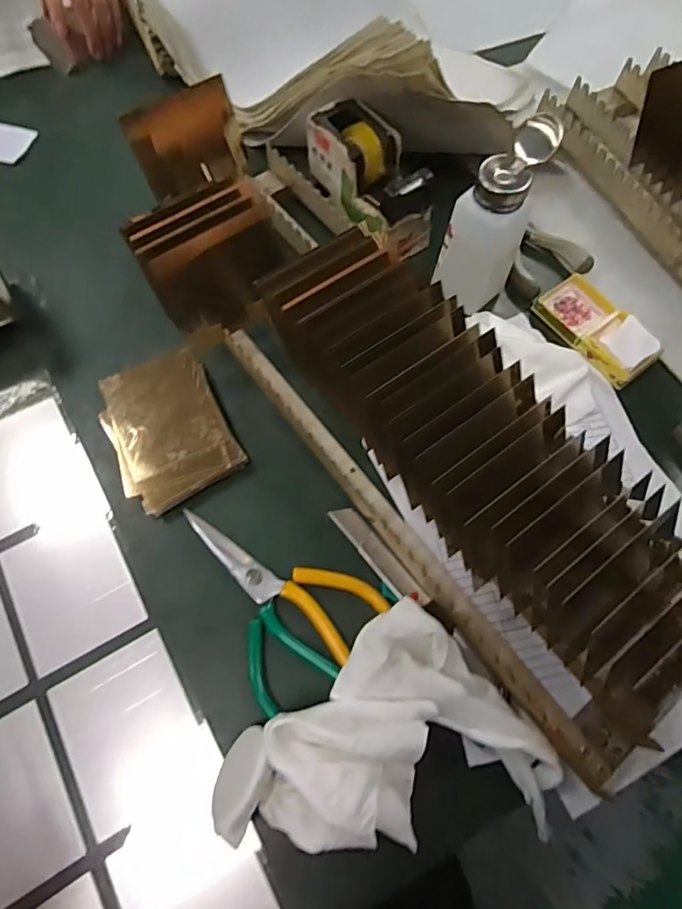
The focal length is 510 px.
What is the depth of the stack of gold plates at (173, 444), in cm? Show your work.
Opposite edges: (125, 370), (188, 500)
Real size ≈ 11.8 cm
Size in pixels = √((188 − 125)² + (500 − 370)²) = 144 px
Depth = focal length × real size / size in pixels = 510 × 11.8 / 144 = 41.8 cm
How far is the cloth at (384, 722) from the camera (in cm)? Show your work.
Opposite edges: (218, 773), (562, 773)
Real size ≈ 20.8 cm
Size in pixels = 562 − 218 = 344 px
Depth = focal length × real size / size in pixels = 510 × 20.8 / 344 = 30.8 cm
